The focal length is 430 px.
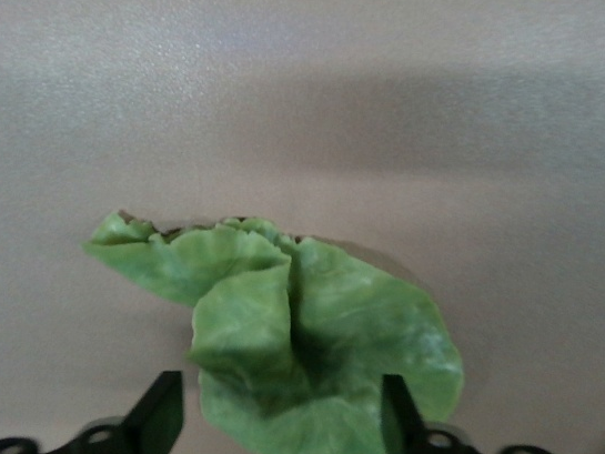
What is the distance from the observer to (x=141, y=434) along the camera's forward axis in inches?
4.61

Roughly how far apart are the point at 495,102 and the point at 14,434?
0.789ft

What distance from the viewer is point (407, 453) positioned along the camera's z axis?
0.339 feet

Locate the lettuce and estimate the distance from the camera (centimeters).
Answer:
(295, 352), 15.8 centimeters

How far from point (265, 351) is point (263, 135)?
0.074 metres

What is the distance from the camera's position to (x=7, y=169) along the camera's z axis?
0.156 meters

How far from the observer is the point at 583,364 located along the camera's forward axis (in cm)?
17.3

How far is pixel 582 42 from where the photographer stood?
0.456 feet

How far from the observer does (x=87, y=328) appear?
0.173m

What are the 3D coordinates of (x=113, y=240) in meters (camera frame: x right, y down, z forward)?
(-0.068, 0.005, 0.155)

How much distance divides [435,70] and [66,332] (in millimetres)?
172

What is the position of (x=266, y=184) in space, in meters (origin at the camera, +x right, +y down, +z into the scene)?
(-0.013, -0.015, 0.155)

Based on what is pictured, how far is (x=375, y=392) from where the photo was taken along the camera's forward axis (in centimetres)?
16.0

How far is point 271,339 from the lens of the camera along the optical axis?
0.473 ft

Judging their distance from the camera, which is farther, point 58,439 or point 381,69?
point 58,439

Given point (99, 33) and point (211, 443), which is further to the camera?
point (211, 443)

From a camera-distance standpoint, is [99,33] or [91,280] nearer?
[99,33]
